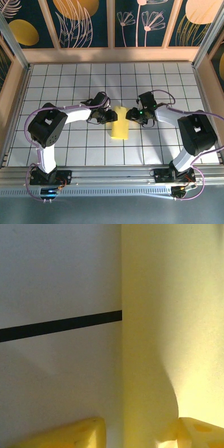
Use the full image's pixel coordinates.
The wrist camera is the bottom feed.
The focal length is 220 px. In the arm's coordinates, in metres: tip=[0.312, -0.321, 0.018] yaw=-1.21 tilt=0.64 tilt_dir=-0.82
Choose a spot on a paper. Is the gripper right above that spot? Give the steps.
Paper: pixel (188, 310)
Going straight down, the gripper lands at: (133, 421)
Offset right in the image ≈ 0.028 m
Offset up in the image ≈ 0.047 m
Image right, in the arm's axes = (cos(yaw), sin(yaw)) = (cos(-1.21), sin(-1.21)) = (0.353, -0.936)
Image up, in the arm's axes = (-sin(yaw), cos(yaw)) = (0.936, 0.353)
Move = offset right × image right + offset up × image up = 0.028 × (0.353, -0.936) + 0.047 × (0.936, 0.353) = (0.054, -0.010) m
Goal = tip + move = (0.312, -0.321) + (0.054, -0.010) = (0.366, -0.331) m
Distance to move = √(0.054² + (-0.010)²) = 0.055 m
Lined up (within 0.02 m)? 0.055 ≥ 0.02, so no
